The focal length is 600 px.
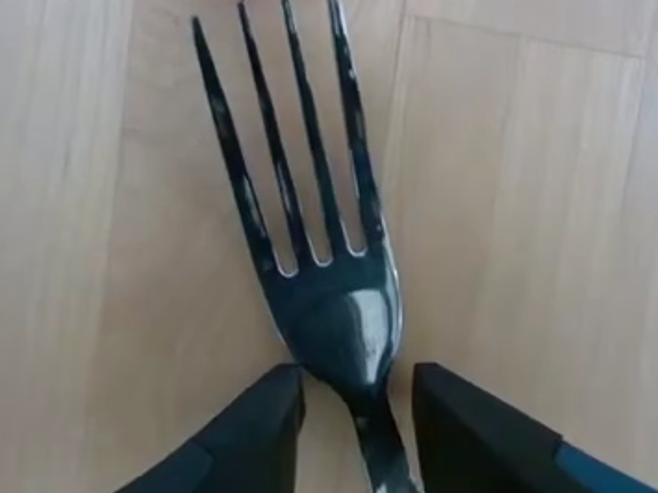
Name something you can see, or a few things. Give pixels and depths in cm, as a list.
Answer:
- orange-handled fork [347,321]: 10.0 cm

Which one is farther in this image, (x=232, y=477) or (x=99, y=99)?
(x=99, y=99)

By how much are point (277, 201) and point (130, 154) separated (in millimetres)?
25

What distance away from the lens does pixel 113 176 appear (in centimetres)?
9.6

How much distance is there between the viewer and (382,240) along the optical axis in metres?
0.102

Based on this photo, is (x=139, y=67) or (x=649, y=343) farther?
(x=649, y=343)

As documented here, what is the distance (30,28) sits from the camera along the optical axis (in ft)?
0.307

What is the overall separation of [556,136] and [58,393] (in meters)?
0.098

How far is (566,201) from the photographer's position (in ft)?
0.365

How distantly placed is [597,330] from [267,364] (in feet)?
0.205

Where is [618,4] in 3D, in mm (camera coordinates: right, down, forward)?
(50, -42, 109)

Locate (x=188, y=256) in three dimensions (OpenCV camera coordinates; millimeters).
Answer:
(-24, 2, 99)

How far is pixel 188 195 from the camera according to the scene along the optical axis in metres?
0.098

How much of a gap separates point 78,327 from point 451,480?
64mm

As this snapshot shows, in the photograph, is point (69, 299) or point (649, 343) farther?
point (649, 343)

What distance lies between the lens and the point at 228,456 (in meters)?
0.067

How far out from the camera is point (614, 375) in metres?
0.117

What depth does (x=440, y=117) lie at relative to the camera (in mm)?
106
